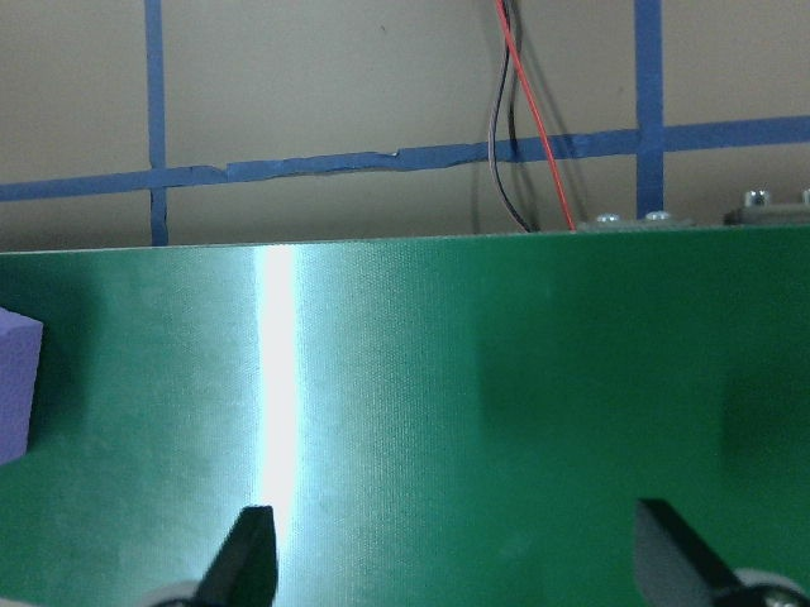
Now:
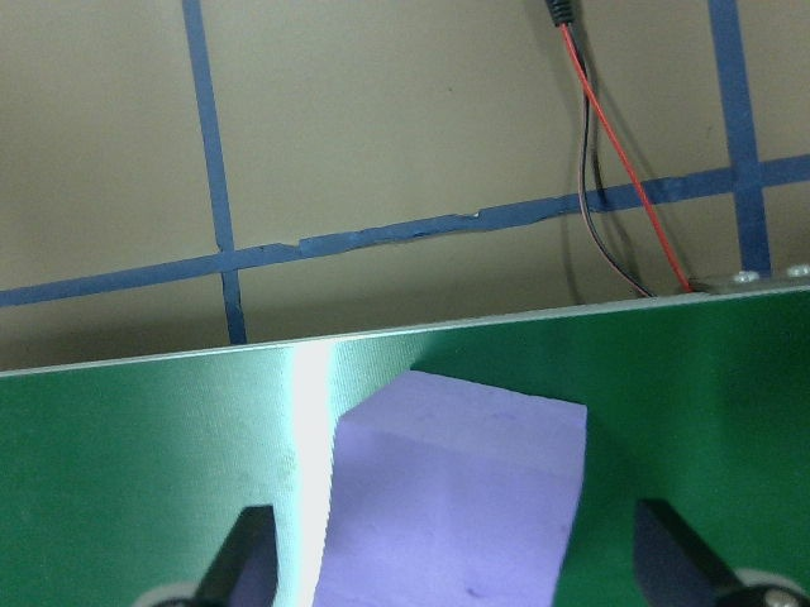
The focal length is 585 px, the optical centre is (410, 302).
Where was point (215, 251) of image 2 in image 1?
[147, 167]
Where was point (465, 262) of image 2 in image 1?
[379, 200]
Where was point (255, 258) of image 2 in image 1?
[183, 178]
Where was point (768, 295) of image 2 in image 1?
[619, 232]
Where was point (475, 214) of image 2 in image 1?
[393, 153]
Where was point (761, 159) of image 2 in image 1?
[666, 124]
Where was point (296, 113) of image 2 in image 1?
[237, 38]
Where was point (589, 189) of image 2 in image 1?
[501, 138]
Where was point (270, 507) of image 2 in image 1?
on the gripper
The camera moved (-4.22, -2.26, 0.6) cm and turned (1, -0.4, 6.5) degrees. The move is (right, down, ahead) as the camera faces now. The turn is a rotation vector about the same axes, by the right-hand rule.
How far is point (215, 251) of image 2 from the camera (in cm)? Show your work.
Same point in image 1: (147, 167)
Lens distortion: small
With the camera's turn undone = (147, 167) rotated by (-1, 0.4, -6.5) degrees = (140, 208)
Disparity in x = 140 - 215 = -75 px
Pixels from centre = 140 - 410 = -270 px
Depth = (focal length × move right - pixels from centre × move ahead) / disparity = (585 × (-4.22) - (-270) × 0.6) / (-75) = (-2468.7 - (-162)) / (-75) = -2306.7 / (-75) = 30.8 cm
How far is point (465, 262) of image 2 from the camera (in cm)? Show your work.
Same point in image 1: (379, 200)
Lens distortion: small
With the camera's turn undone = (379, 200) rotated by (-1, 0.4, -6.5) degrees = (372, 214)
Disparity in x = 372 - 465 = -93 px
Pixels from centre = 372 - 410 = -38 px
Depth = (focal length × move right - pixels from centre × move ahead) / disparity = (585 × (-4.22) - (-38) × 0.6) / (-93) = (-2468.7 - (-22.8)) / (-93) = -2445.9 / (-93) = 26.3 cm
